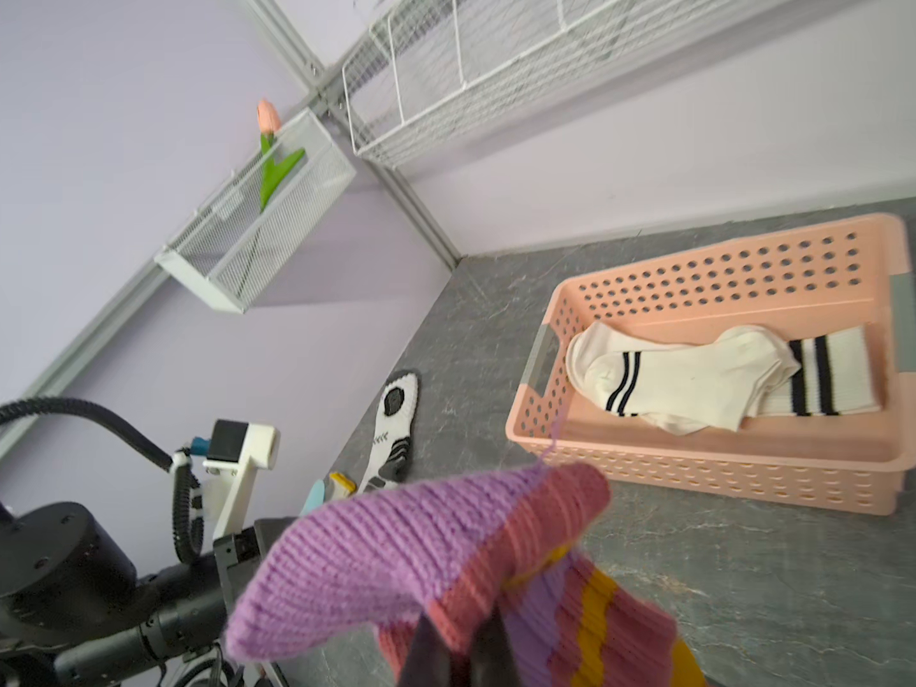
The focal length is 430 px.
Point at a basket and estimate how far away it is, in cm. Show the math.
Position in the image: (813, 280)
Endpoints: (697, 249), (726, 494)
Size in the image = sqrt((726 - 697)**2 + (494 - 249)**2) = 247 px
Physical size ~ 21.7 cm
Depth = focal length * physical size / size in the image = 430 * 21.7 / 247 = 37.8 cm
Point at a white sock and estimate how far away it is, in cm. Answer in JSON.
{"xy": [702, 383], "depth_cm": 39.7}
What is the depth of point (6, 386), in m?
0.53
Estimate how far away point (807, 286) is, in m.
0.37
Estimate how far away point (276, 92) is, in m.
0.72
